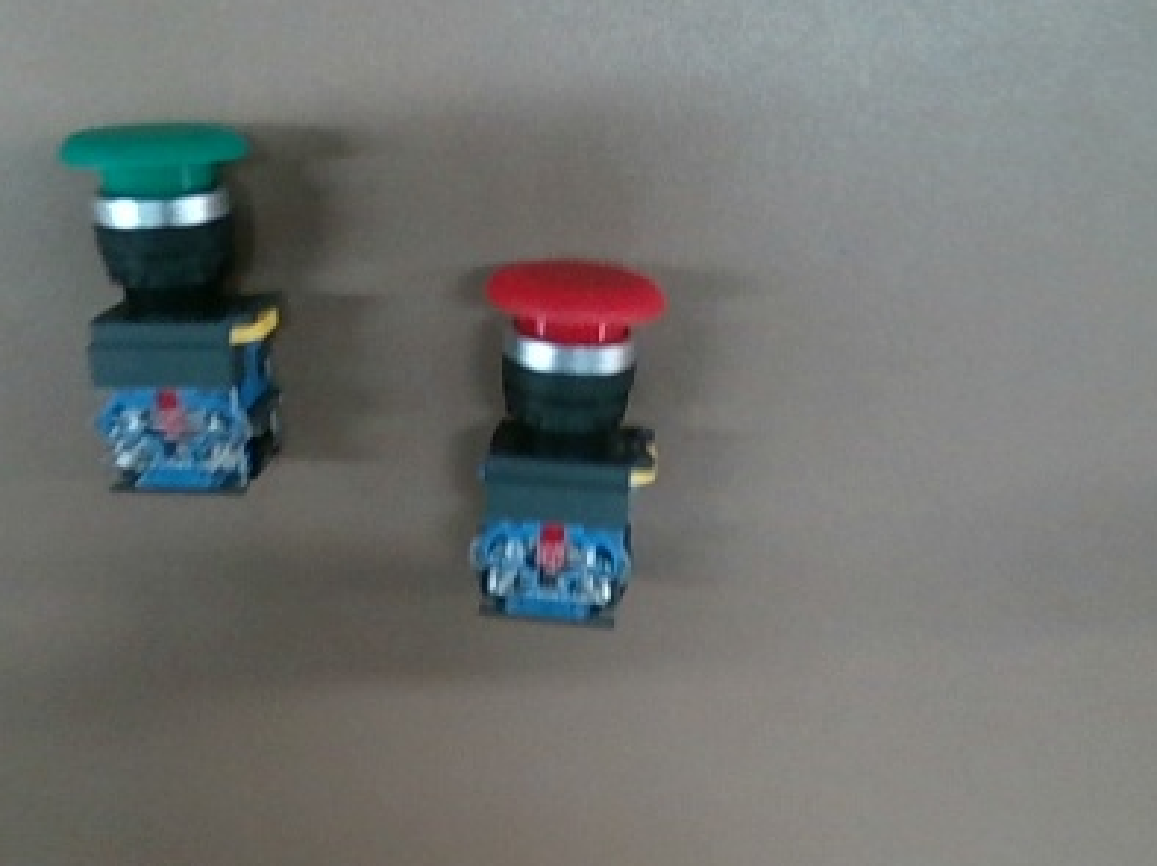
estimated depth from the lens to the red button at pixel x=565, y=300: 235 mm
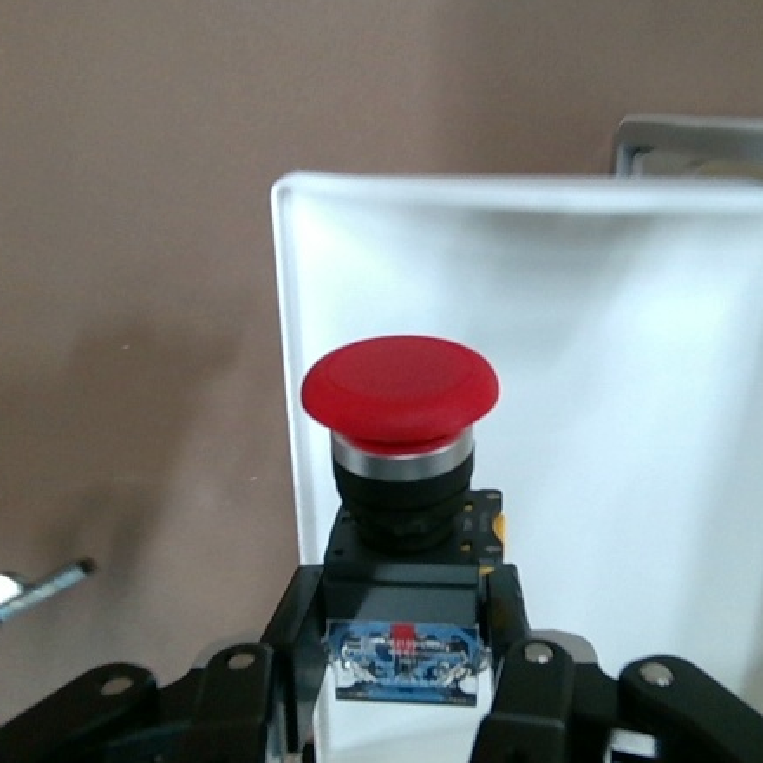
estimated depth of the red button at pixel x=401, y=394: 136 mm
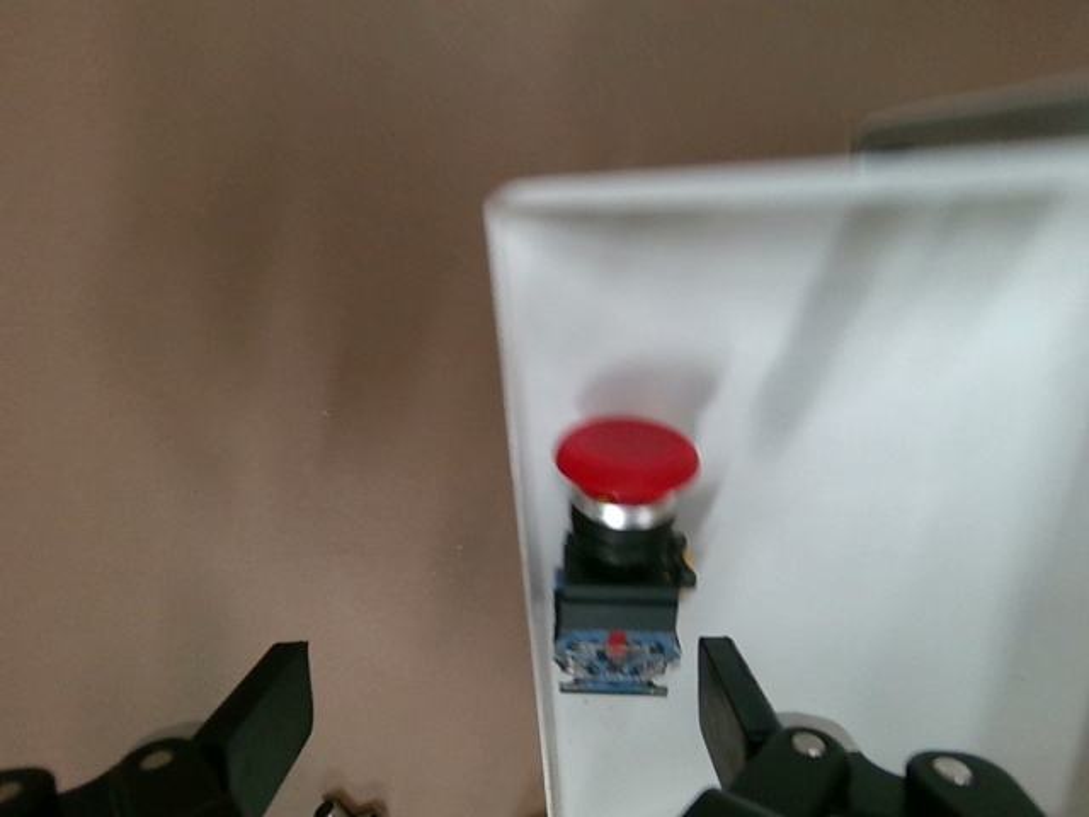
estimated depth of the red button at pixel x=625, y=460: 183 mm
